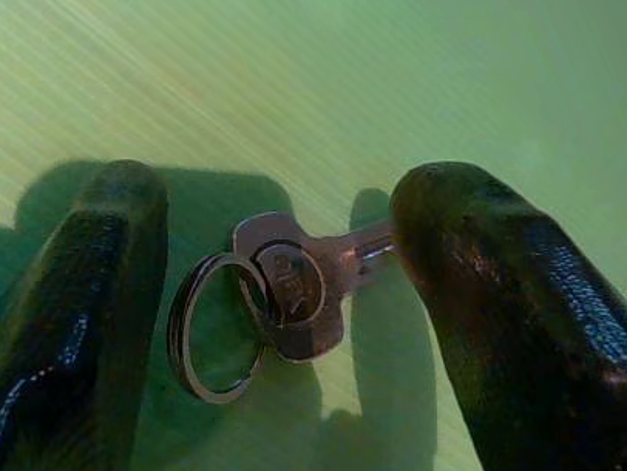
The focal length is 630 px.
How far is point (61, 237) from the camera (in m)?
0.080
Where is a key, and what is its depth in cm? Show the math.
Location: (309, 272)
Edge pixels: (302, 359), (314, 238)
Size in pixels = √((314 - 302)² + (359 - 238)²) = 122 px
Actual size ≈ 2.2 cm
Depth = focal length · actual size / size in pixels = 630 · 2.2 / 122 = 11.4 cm
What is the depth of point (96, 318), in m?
0.065
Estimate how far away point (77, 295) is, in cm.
6.7
